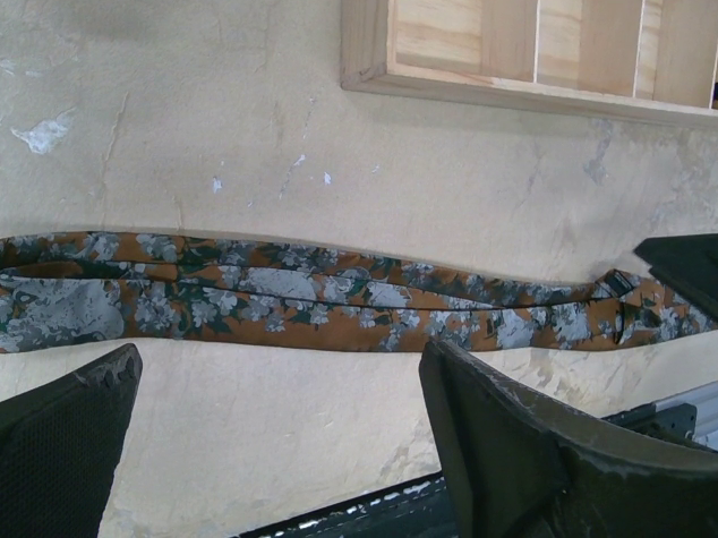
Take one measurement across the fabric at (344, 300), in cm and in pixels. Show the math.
Actual span ≈ 6.5 cm
Opposite edges: (344, 252), (344, 350)
Apparent span = 350 - 252 = 98 px
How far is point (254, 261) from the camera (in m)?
0.283
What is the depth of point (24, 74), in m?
0.225
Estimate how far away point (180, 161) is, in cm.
26.4
